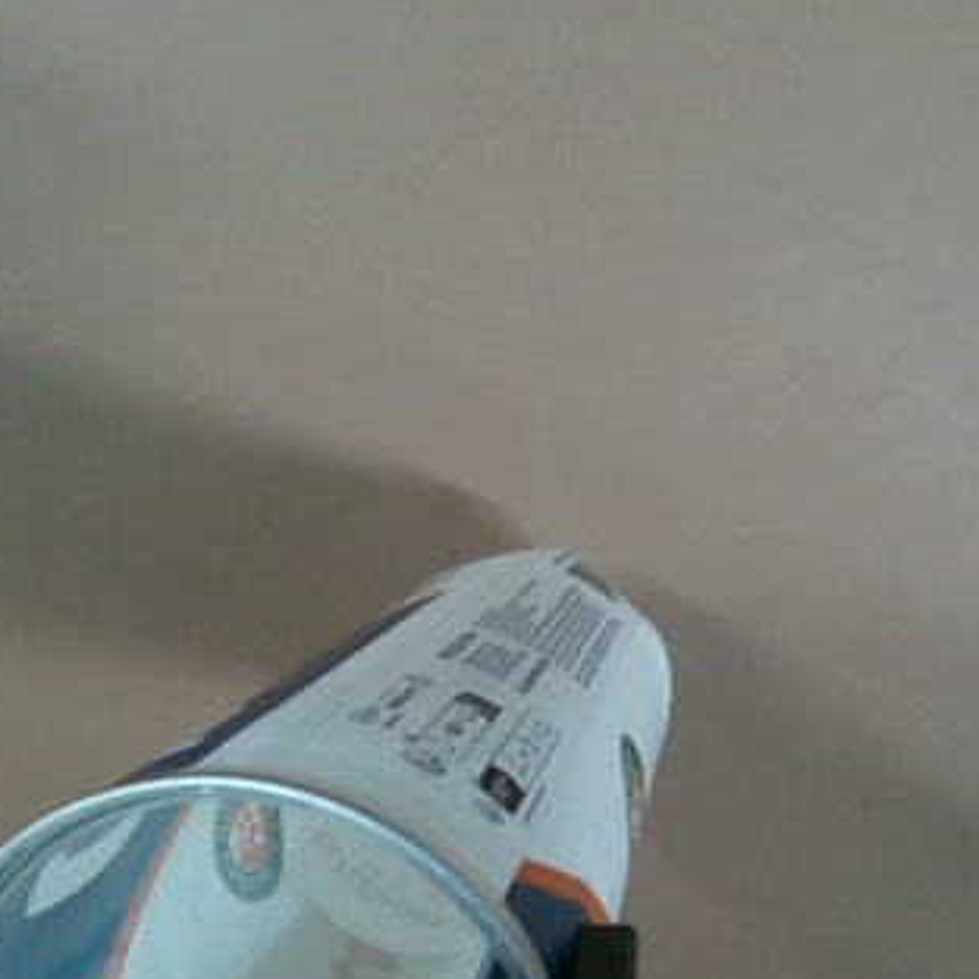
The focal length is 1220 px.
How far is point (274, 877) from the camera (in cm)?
21.4
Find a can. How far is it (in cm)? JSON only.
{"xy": [356, 877], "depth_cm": 22.4}
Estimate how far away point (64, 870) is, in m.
0.18
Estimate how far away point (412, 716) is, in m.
0.17
